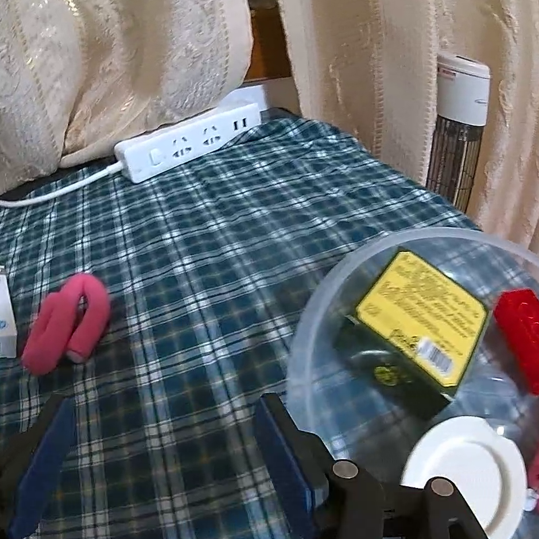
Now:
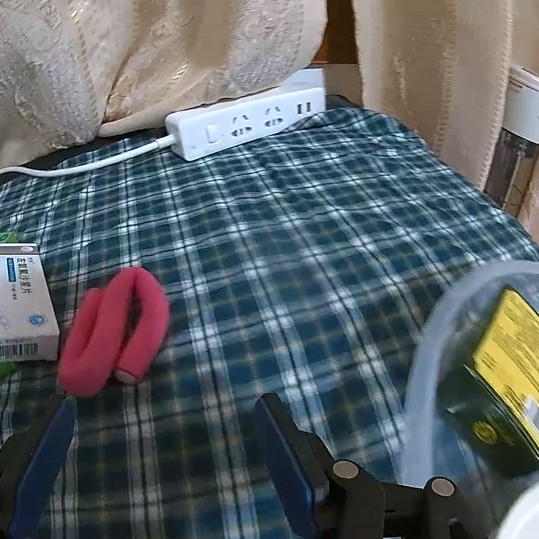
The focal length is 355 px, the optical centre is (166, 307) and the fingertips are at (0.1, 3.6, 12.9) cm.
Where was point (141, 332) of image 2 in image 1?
[86, 322]
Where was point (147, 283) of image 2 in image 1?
[93, 285]
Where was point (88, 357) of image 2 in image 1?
[44, 344]
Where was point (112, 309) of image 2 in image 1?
[64, 307]
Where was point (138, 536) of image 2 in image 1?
[84, 482]
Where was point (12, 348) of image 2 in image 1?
out of view
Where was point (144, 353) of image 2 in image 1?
[89, 337]
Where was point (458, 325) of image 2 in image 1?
[349, 286]
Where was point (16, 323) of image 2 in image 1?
out of view
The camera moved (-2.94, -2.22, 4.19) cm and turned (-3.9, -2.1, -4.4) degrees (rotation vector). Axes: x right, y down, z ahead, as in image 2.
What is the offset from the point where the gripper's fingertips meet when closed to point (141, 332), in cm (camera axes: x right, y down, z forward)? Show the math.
Same point in image 1: (86, 322)
Lens distortion: small
Corrected for the turn = (86, 322) rotated by (3.9, 2.1, 4.4) degrees = (100, 292)
Disparity in x = 100 - 141 = -41 px
Pixels from centre = 100 - 166 = -66 px
Depth = (focal length × move right - pixels from centre × move ahead) / disparity = (355 × (-2.94) - (-66) × 4.19) / (-41) = (-1043.7 - (-276.54)) / (-41) = -767.16 / (-41) = 18.7 cm
Right of the camera = (x - centre x) × depth / focal length = (141 - 166) × 18.7 / 355 = -1.3 cm
Down from the camera = (y - centre y) × depth / focal length = (332 - 307) × 18.7 / 355 = 1.3 cm
Offset = (right, down, depth) - fingertips = (-1.3, 1.3, 18.7) - (0.1, 3.6, 12.9) = (-1.4, -2.3, 5.8) cm
Between the fingers? no
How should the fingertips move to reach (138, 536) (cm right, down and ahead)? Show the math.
Same point in image 1: (84, 482)
Lens distortion: too large to triangulate
Estimated depth ≈ 12.4 cm
Right of the camera ≈ -1.2 cm
Down from the camera ≈ 9.5 cm
Offset = (right, down, depth) - fingertips = (-1.2, 9.5, 12.4) - (0.1, 3.6, 12.9) = (-1.3, 5.9, -0.5) cm
Between the fingers? no
